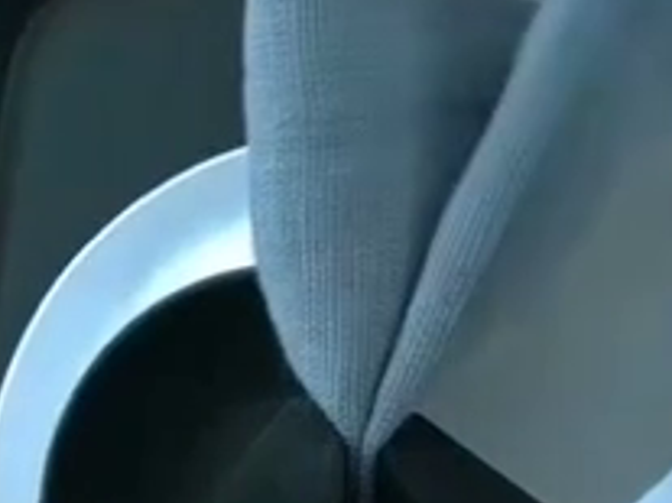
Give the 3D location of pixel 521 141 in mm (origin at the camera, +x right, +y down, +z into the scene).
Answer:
(17, -10, 97)

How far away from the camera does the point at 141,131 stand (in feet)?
1.393

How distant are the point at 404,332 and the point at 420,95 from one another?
0.071ft

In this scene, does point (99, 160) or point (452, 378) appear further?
point (99, 160)

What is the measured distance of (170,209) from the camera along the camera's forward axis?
39.4cm

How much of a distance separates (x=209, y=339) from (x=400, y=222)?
25.4 centimetres

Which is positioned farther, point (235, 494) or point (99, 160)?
point (99, 160)

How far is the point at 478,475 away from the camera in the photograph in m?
0.087

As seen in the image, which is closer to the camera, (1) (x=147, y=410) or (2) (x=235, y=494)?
(2) (x=235, y=494)

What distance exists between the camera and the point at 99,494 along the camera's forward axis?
0.332 m

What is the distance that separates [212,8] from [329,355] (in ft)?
1.162

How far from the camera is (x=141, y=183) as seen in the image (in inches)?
16.54

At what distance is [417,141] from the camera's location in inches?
3.82

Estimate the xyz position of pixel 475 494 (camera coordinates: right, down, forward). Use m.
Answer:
(0.011, 0.019, 0.083)

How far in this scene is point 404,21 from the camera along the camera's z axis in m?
0.096

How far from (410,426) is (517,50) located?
3.6 cm

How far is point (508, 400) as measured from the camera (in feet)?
0.377

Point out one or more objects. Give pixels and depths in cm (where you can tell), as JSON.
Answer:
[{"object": "white plate", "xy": [60, 423]}, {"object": "folded grey napkin", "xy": [589, 202], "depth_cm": 11.0}]
